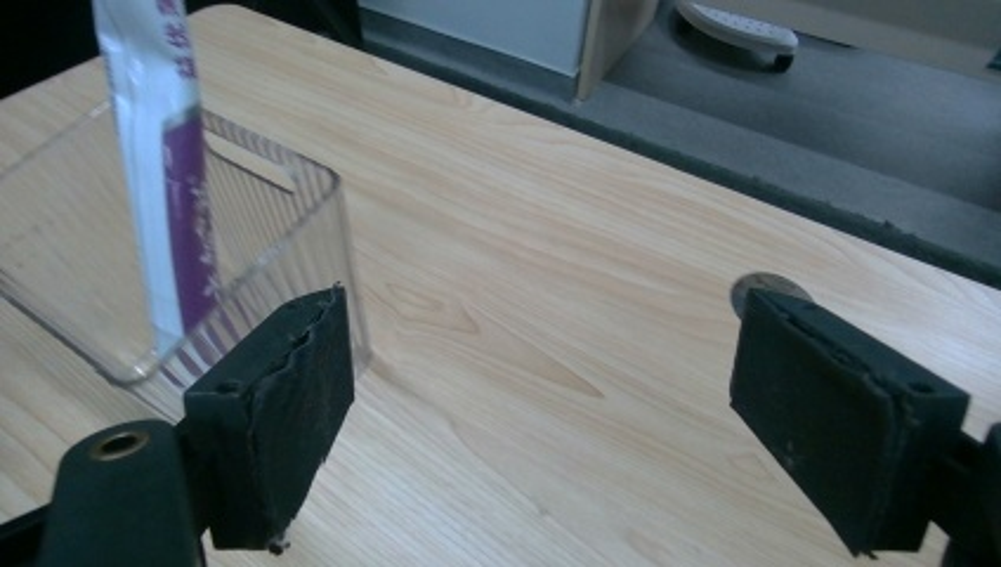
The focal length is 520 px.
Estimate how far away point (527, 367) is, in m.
0.26
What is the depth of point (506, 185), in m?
0.35
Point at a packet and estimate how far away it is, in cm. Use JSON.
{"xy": [159, 166], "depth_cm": 19.0}
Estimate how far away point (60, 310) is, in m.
0.22
